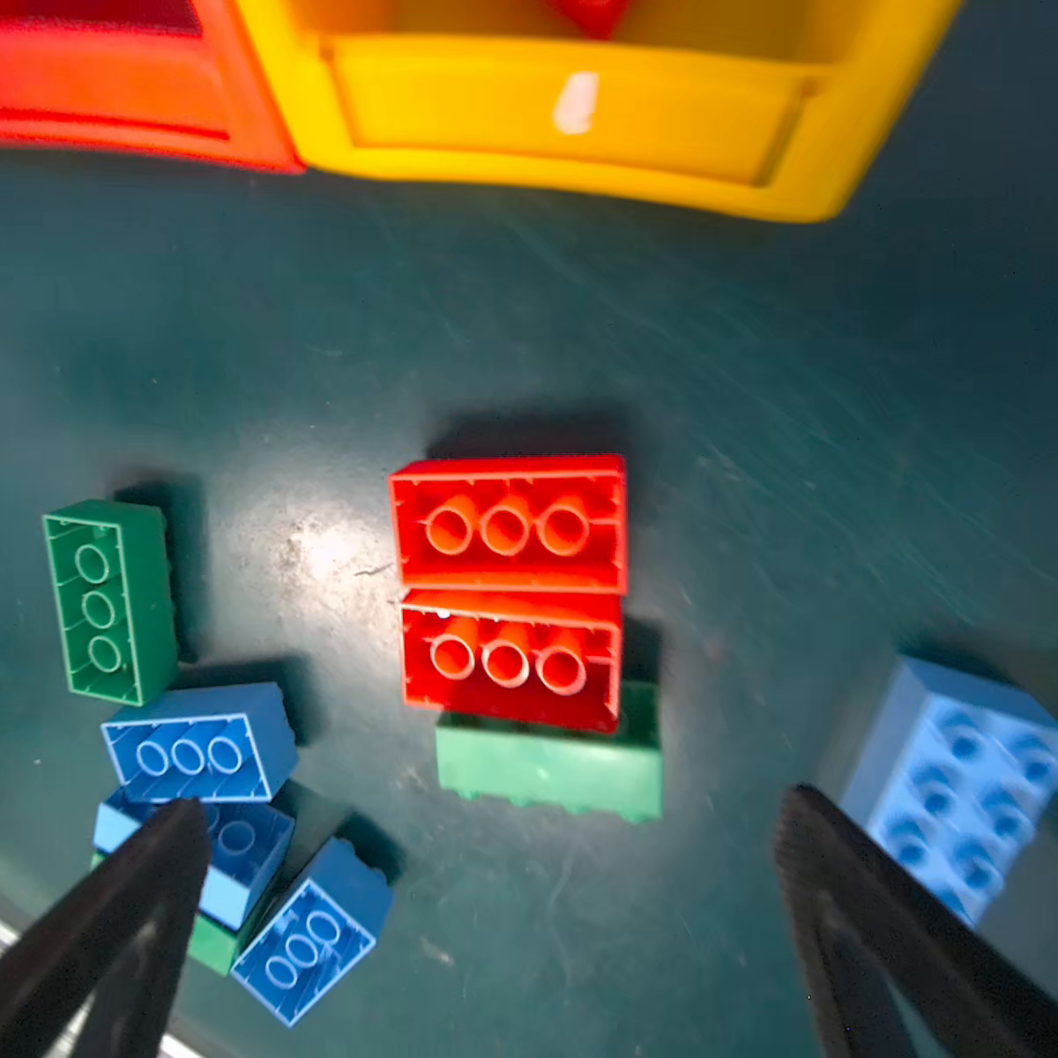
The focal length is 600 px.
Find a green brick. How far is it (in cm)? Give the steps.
Location: (543, 765)
Endpoints: (437, 764), (662, 748)
Apparent span = √((662 − 437)² + (764 − 748)²) = 226 px
Physical span ≈ 6.4 cm
Distance from the camera = focal length × physical span / apparent span = 600 × 6.4 / 226 = 17.0 cm
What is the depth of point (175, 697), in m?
0.22
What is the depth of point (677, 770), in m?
0.19
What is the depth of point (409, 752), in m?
0.22
